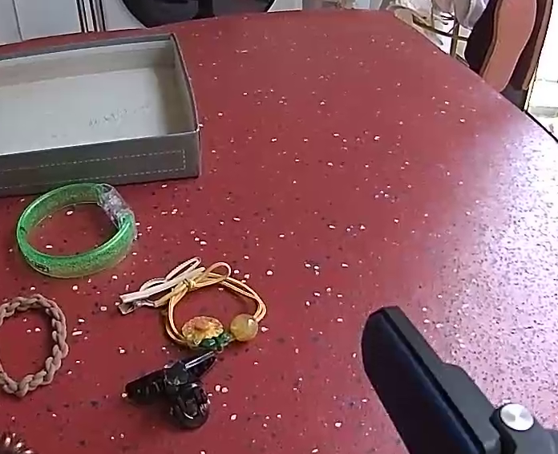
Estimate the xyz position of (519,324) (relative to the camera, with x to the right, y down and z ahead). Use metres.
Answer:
(0.138, 0.056, 0.251)

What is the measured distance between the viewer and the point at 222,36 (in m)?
0.550

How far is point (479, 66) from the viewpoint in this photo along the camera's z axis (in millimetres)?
860

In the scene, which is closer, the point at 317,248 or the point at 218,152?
the point at 317,248

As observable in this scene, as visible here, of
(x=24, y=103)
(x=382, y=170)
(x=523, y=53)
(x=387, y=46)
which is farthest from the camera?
(x=523, y=53)

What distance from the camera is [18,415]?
19.1cm

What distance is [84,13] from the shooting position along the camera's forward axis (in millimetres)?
1093

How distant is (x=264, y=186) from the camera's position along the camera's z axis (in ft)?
1.092

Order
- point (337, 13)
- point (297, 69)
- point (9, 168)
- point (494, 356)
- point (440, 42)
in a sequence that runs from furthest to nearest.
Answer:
point (440, 42) > point (337, 13) > point (297, 69) > point (9, 168) > point (494, 356)

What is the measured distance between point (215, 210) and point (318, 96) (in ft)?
0.599

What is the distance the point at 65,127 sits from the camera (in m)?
0.372

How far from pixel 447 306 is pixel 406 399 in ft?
0.592

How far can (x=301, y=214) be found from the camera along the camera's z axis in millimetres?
315

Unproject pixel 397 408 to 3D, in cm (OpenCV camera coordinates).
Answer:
(2.7, 3.8, 9.9)

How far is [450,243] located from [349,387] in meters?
0.123

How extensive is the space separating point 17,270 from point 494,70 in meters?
0.882

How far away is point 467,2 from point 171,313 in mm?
924

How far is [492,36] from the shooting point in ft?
2.655

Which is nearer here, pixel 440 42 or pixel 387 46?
pixel 387 46

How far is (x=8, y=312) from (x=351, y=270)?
19.0cm

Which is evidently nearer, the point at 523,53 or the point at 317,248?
the point at 317,248

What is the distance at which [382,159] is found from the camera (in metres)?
0.365

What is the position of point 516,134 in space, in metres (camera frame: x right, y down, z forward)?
(0.218, -0.074, 0.402)
